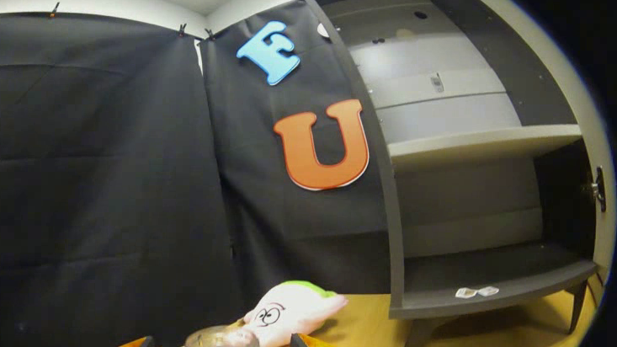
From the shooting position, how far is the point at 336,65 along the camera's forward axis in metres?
0.846

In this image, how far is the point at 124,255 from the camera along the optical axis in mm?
605

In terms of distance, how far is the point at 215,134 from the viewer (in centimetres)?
99.4

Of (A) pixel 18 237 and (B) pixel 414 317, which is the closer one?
(B) pixel 414 317

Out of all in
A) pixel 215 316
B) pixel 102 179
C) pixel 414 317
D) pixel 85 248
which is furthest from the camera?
pixel 215 316

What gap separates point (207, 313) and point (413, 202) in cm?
75.5

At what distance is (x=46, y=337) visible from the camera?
0.326 meters

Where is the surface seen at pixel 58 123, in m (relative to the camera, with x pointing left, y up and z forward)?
(0.688, 0.215, 0.520)

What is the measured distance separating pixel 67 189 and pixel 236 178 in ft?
1.839

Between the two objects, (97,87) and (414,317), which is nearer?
(414,317)

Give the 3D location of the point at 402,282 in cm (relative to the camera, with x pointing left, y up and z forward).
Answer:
(-11.2, -12.6, 26.4)

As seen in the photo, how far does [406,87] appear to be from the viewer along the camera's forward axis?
0.564 metres

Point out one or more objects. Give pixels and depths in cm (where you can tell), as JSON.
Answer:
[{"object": "pink plush toy", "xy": [293, 310], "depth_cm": 39.2}, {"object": "cabinet", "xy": [465, 168]}]

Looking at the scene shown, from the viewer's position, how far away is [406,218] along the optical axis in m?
0.483

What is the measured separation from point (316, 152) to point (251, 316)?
0.553 metres

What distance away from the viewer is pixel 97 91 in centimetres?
64.4

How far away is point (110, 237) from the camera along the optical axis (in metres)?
0.592

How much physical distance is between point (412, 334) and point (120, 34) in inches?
51.38
